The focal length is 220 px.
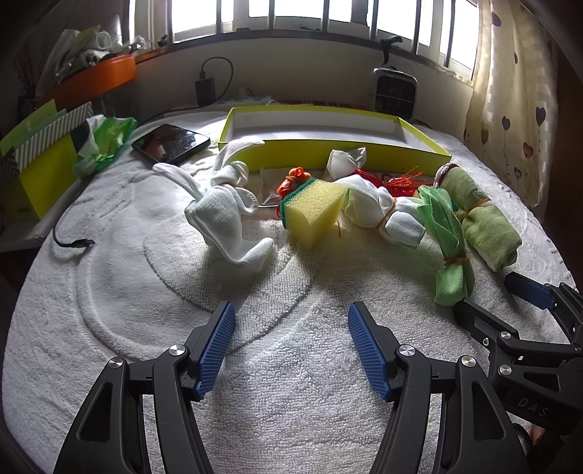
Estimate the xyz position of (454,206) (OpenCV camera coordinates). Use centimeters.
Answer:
(14.2, -3.6, 15.5)

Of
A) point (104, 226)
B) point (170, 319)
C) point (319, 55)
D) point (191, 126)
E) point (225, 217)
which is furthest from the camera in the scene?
point (319, 55)

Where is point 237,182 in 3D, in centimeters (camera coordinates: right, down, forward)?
(-3.9, -4.8, 15.8)

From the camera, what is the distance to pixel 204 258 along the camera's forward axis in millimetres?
143

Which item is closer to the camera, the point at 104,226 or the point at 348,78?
the point at 104,226

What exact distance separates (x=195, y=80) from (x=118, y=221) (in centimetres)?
50.8

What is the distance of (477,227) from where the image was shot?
14.2cm

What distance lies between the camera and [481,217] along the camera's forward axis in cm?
13.8

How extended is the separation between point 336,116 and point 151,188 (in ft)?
0.932

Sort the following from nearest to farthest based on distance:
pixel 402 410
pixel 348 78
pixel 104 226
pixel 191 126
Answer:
pixel 402 410
pixel 104 226
pixel 191 126
pixel 348 78

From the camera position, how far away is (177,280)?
0.130 metres

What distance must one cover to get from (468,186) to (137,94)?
0.765 meters

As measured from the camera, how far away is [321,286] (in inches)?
5.21

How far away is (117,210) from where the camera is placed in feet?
0.586

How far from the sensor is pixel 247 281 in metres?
0.133

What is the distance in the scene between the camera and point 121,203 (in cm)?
18.8

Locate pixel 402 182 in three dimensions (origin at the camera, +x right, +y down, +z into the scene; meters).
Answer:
(0.105, -0.062, 0.186)

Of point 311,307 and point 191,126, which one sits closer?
point 311,307

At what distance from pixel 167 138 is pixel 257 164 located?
18.4cm

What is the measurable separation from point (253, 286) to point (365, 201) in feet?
0.301

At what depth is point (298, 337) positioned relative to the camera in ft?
0.364

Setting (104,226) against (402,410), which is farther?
(104,226)

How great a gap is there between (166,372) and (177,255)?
99mm
